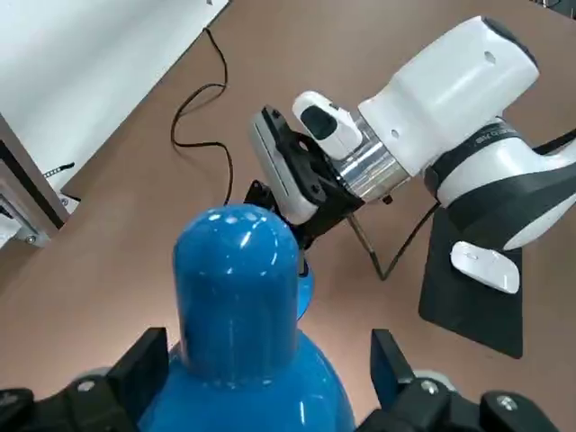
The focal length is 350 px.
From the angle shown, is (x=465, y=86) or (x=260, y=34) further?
(x=260, y=34)

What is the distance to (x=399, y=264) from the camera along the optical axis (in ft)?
1.735

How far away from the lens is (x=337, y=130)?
302 mm

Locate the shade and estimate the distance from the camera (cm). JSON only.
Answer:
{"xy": [235, 323], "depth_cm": 12.5}

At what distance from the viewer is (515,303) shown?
533 millimetres

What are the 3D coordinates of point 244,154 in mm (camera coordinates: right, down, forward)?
(-74, -108, 569)

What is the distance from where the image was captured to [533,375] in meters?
0.482

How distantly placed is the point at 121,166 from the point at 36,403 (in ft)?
1.543

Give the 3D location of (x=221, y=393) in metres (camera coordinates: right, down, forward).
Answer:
(-0.026, 0.066, 0.133)

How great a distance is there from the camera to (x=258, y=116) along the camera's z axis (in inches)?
12.64

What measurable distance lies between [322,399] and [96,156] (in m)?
0.507

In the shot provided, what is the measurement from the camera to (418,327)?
48.5 cm

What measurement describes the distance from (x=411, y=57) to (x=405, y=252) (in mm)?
511

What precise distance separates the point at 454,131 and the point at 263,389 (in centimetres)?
25.4

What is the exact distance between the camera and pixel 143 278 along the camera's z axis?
0.440 meters

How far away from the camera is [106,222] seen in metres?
0.466

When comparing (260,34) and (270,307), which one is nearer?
(270,307)

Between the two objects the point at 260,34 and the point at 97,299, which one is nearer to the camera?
the point at 97,299
